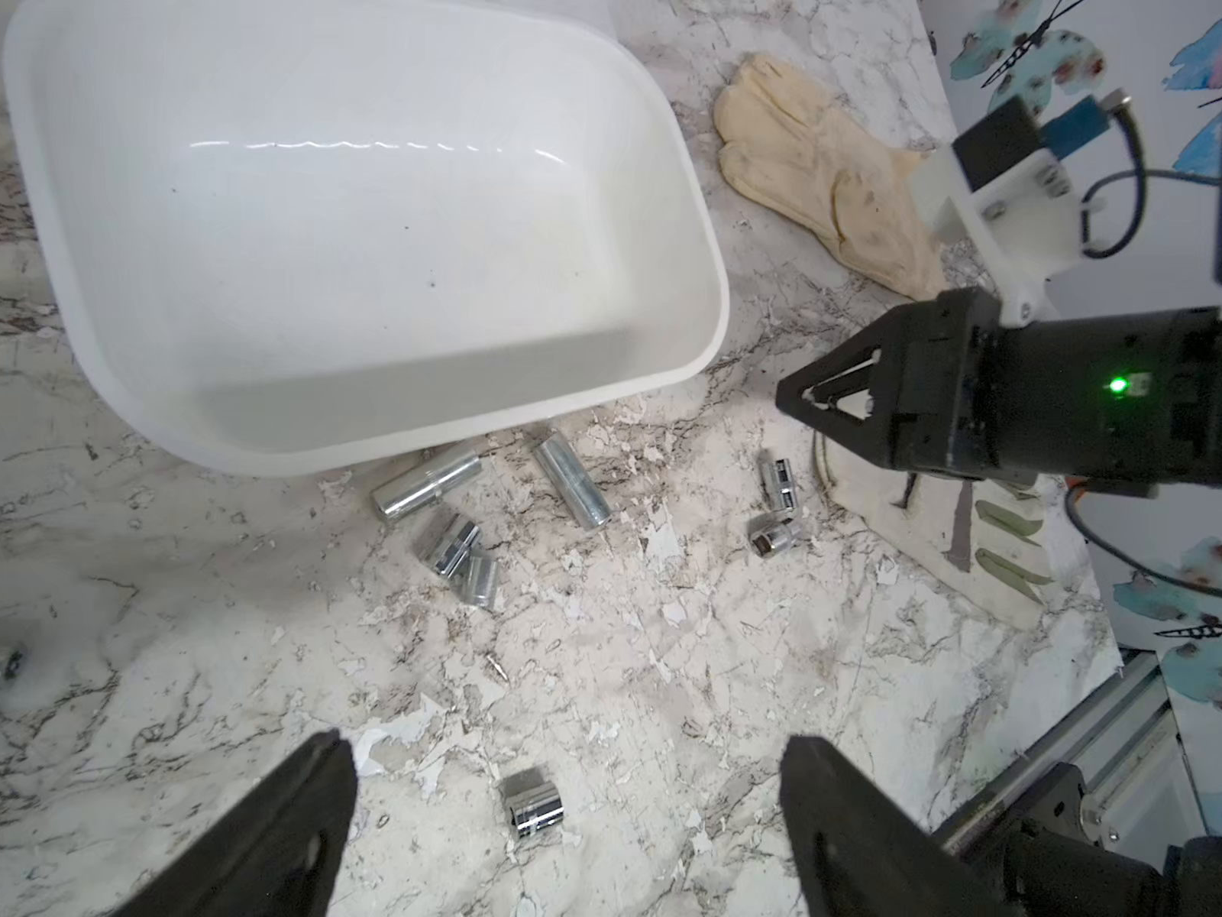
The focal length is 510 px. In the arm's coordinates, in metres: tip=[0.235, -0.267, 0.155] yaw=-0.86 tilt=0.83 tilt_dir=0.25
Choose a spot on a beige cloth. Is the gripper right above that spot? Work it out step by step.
Beige cloth: at (800, 157)
Where the gripper would land: (417, 675)
Offset right in the image: about 0.251 m
Offset up in the image: about 0.333 m
Image right, in the arm's axes = (cos(yaw), sin(yaw)) = (cos(-0.86), sin(-0.86)) = (0.652, -0.758)
Image up, in the arm's axes = (-sin(yaw), cos(yaw)) = (0.758, 0.652)
Move = offset right * image right + offset up * image up = 0.251 * (0.652, -0.758) + 0.333 * (0.758, 0.652) = (0.416, 0.027) m
Goal = tip + move = (0.235, -0.267) + (0.416, 0.027) = (0.651, -0.240) m
Distance to move = sqrt(0.416^2 + 0.027^2) = 0.417 m
Lined up (within 0.02 m)? 0.417 >= 0.02, so no
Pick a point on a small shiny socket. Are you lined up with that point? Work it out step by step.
Small shiny socket: at (566, 472)
Where the gripper would land: (417, 675)
Offset right in the image: about 0.062 m
Offset up in the image: about 0.087 m
Image right, in the arm's axes = (cos(yaw), sin(yaw)) = (cos(-0.86), sin(-0.86)) = (0.652, -0.758)
Image up, in the arm's axes = (-sin(yaw), cos(yaw)) = (0.758, 0.652)
Move = offset right * image right + offset up * image up = 0.062 * (0.652, -0.758) + 0.087 * (0.758, 0.652) = (0.106, 0.010) m
Goal = tip + move = (0.235, -0.267) + (0.106, 0.010) = (0.341, -0.257) m
Distance to move = sqrt(0.106^2 + 0.010^2) = 0.106 m
Lined up (within 0.02 m)? 0.106 >= 0.02, so no
